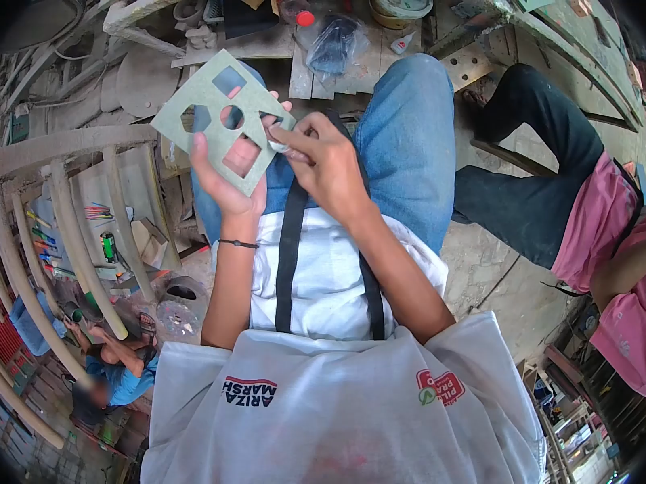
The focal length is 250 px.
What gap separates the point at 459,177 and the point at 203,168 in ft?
1.68

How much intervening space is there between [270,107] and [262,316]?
0.862 feet

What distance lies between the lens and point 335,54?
0.43 metres

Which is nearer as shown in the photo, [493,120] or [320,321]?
[320,321]

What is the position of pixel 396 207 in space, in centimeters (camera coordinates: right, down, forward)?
(9.4, -4.4, 30.9)

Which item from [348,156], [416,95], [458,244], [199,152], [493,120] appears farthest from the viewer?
[458,244]

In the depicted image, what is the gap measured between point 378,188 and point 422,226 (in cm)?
7.7

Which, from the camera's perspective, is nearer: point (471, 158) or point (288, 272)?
point (288, 272)

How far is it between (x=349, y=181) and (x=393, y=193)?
8.4 cm

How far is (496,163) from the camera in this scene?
0.83 metres

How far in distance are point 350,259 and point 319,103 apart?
691 mm

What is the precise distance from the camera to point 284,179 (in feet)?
1.05

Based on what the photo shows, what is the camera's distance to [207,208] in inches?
12.10

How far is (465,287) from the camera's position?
1112 millimetres

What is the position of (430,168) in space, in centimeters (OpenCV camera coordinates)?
(13.6, -9.4, 28.5)

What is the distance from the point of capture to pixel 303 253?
0.948 ft

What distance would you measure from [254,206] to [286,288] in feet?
0.34

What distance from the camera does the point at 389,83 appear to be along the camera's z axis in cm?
30.7

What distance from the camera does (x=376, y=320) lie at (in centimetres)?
30.0

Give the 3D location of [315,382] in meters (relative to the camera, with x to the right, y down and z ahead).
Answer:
(-0.008, 0.140, 0.221)

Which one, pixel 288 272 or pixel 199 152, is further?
pixel 288 272

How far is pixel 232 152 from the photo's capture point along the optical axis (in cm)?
26.0

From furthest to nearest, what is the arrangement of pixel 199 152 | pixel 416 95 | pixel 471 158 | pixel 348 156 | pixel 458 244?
1. pixel 458 244
2. pixel 471 158
3. pixel 416 95
4. pixel 348 156
5. pixel 199 152
